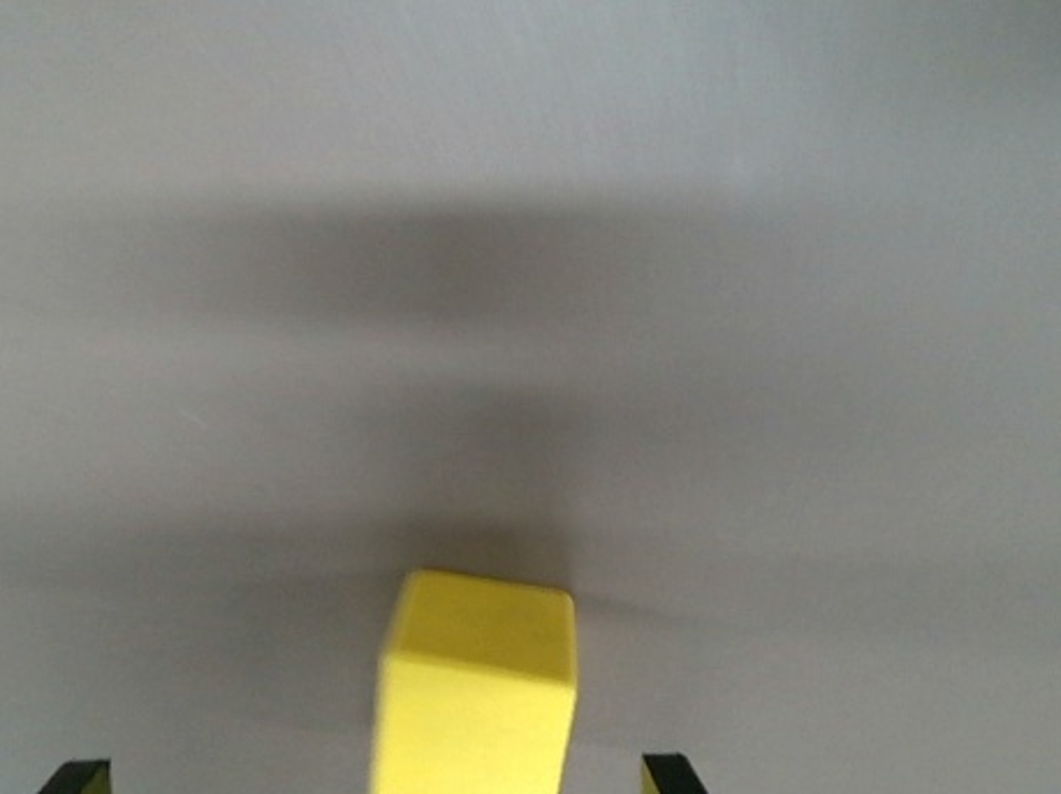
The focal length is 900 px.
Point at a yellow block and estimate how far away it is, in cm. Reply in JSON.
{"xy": [476, 697], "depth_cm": 23.1}
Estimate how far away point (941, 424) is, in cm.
24.2
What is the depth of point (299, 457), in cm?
26.7
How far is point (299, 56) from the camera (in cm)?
22.9
